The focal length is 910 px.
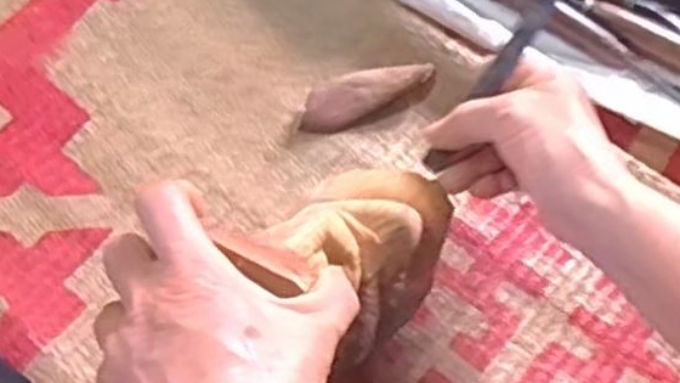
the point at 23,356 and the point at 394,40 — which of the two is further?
the point at 394,40

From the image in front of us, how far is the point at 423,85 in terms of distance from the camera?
0.591m

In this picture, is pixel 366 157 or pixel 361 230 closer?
pixel 361 230

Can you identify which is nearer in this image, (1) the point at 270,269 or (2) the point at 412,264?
(1) the point at 270,269

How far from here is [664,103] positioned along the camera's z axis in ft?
1.967

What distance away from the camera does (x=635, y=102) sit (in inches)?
23.76

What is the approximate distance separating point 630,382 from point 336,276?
9.84 inches

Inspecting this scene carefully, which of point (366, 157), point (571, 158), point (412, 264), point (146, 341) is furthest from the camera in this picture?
point (366, 157)

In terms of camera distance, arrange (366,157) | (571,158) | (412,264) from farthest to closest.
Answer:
(366,157) → (412,264) → (571,158)

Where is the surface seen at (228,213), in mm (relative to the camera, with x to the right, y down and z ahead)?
(-71, 14, 580)

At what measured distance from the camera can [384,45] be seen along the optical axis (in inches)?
23.66

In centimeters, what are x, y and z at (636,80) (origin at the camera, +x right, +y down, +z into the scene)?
(19.9, -7.4, 60.4)

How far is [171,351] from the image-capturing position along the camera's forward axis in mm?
330

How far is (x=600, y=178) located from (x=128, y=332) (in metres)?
0.230

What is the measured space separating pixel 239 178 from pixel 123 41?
13.0 cm

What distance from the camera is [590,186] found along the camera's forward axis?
1.412 ft

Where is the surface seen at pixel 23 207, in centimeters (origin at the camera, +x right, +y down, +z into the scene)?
(-20.1, 1.0, 58.2)

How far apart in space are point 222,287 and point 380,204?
0.153 metres

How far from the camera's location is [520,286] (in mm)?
562

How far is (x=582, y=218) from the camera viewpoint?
0.436 m

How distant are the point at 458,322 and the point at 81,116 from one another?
28.1 centimetres

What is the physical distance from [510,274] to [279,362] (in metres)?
0.267

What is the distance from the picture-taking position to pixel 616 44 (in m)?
0.605
